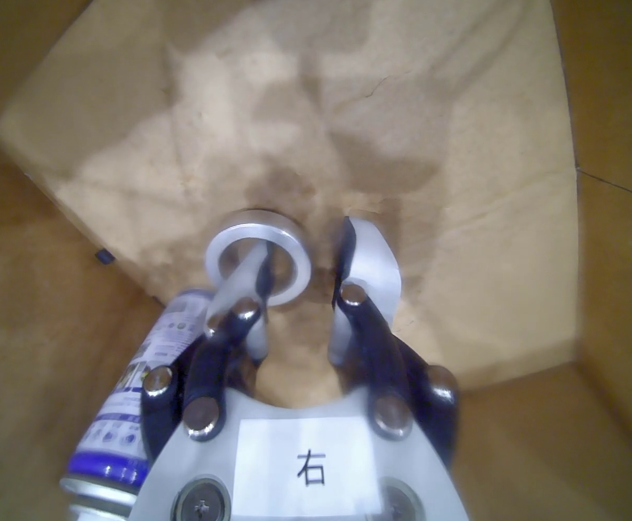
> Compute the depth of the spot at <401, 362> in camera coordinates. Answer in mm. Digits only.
76
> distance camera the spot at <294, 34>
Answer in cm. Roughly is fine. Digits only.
9
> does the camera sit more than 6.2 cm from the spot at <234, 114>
yes
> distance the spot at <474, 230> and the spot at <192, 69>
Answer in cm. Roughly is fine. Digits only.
15
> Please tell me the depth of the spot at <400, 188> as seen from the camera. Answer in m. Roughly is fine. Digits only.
0.12
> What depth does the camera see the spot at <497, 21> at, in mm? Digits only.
81
